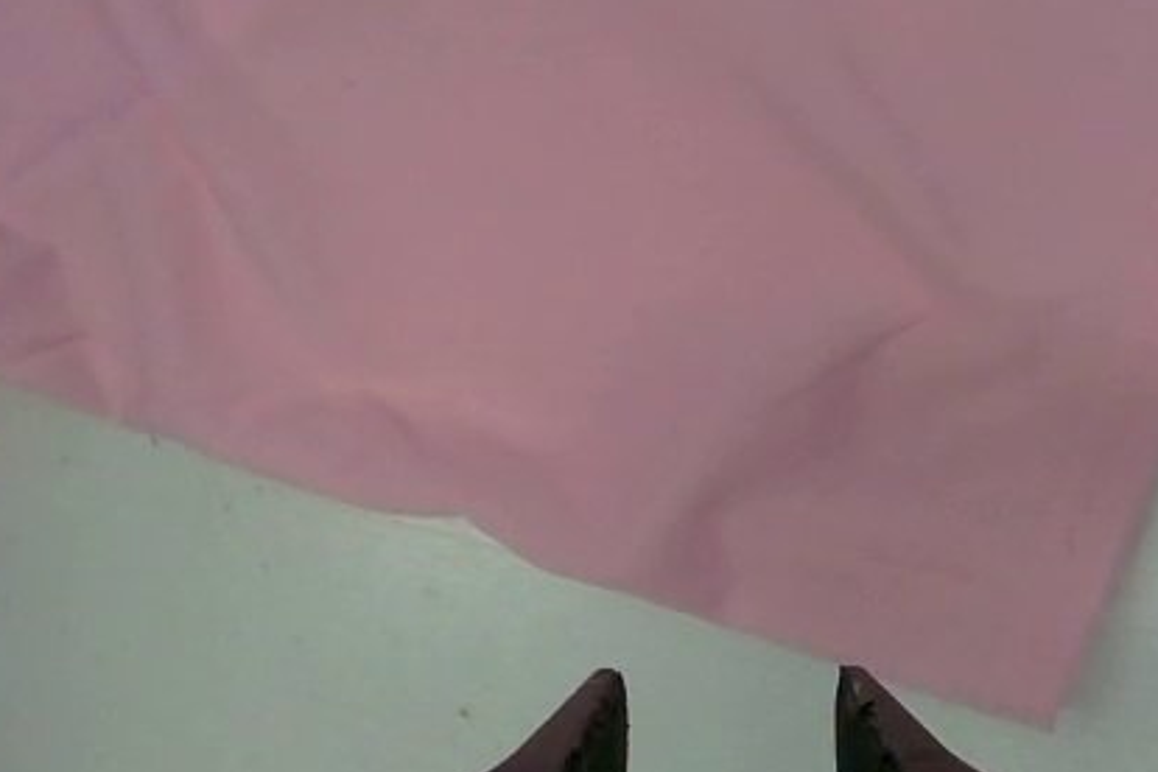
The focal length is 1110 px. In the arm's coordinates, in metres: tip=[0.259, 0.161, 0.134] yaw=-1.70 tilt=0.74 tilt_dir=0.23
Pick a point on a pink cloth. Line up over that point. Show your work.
Pink cloth: pixel (737, 227)
Where the gripper would land: (896, 520)
Offset right in the image ~ -0.038 m
Offset up in the image ~ 0.068 m
Image right, in the arm's axes = (cos(yaw), sin(yaw)) = (cos(-1.70), sin(-1.70)) = (-0.129, -0.992)
Image up, in the arm's axes = (-sin(yaw), cos(yaw)) = (0.992, -0.129)
Move = offset right * image right + offset up * image up = -0.038 * (-0.129, -0.992) + 0.068 * (0.992, -0.129) = (0.072, 0.029) m
Target = tip + move = (0.259, 0.161) + (0.072, 0.029) = (0.331, 0.190) m
Length of the move = sqrt(0.072**2 + 0.029**2) = 0.078 m
Lined up already (within 0.02 m)? 0.078 >= 0.02, so no
